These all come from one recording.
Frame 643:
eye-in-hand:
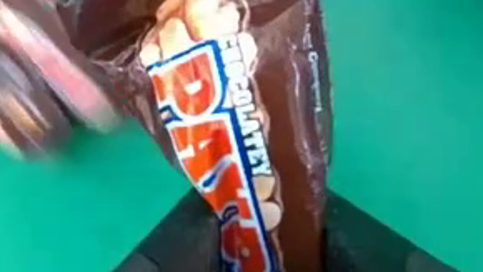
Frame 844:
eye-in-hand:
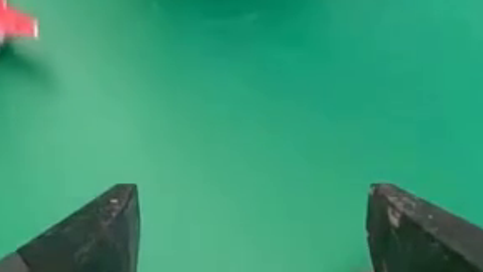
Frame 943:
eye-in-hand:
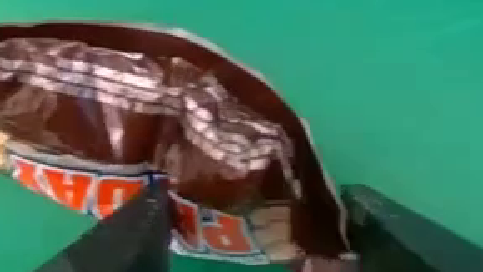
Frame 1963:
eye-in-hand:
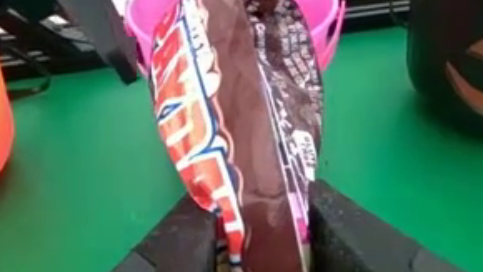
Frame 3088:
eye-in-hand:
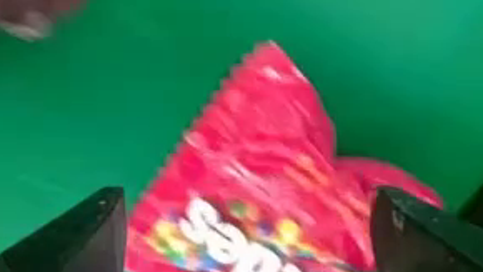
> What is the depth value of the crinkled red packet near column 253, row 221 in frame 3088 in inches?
It's 5.6 inches away.
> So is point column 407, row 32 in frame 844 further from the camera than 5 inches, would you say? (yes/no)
yes
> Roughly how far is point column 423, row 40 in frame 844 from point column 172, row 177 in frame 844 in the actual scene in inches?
About 5.7 inches, straight-line.
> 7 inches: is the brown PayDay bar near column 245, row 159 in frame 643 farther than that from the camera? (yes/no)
no
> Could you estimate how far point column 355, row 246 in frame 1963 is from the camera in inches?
Around 3.1 inches.
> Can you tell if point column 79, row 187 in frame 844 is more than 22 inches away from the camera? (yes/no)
no
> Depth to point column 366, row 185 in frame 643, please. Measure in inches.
It's about 8.5 inches away.
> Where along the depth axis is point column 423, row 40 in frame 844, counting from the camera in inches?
About 10.9 inches from the camera.
